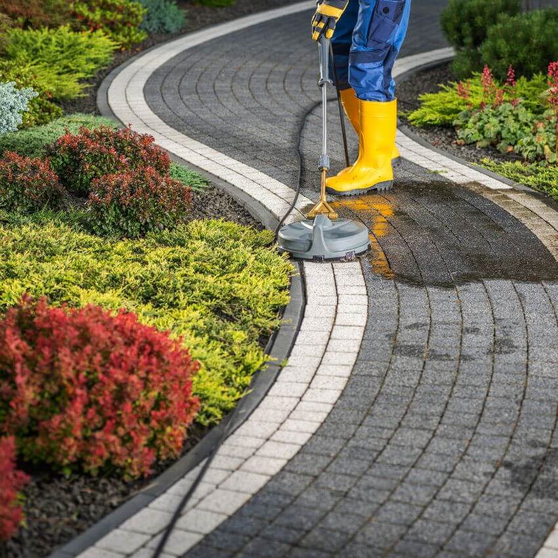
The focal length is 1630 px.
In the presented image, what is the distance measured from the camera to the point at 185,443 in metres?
7.62

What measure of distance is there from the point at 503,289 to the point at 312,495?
3.79 m

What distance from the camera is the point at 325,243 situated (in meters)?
11.1

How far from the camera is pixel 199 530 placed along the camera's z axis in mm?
6484

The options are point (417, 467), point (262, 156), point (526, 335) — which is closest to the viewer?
point (417, 467)

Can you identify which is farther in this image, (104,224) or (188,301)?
(104,224)

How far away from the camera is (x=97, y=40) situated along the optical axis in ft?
71.5

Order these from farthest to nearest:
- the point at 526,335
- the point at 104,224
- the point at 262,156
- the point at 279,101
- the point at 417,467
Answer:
the point at 279,101 → the point at 262,156 → the point at 104,224 → the point at 526,335 → the point at 417,467

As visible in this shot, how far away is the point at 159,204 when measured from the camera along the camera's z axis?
11.8 metres

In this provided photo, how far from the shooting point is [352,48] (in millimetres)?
12945

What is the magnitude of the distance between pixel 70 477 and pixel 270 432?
3.46 ft

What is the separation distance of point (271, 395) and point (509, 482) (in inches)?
68.6

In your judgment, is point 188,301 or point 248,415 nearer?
point 248,415

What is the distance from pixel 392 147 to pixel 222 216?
72.5 inches

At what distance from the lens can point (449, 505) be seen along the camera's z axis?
6640mm

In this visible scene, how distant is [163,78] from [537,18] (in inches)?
206

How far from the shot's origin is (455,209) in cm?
1301

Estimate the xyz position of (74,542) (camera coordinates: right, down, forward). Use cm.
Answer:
(-80, 103, 638)

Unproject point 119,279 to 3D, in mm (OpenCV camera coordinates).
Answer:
(-1011, 6, 10368)

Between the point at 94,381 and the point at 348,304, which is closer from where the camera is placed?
the point at 94,381

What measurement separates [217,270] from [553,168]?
16.5ft

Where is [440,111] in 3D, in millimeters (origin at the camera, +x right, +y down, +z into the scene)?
(1725, -1788, 17468)

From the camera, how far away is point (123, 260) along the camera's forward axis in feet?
36.0
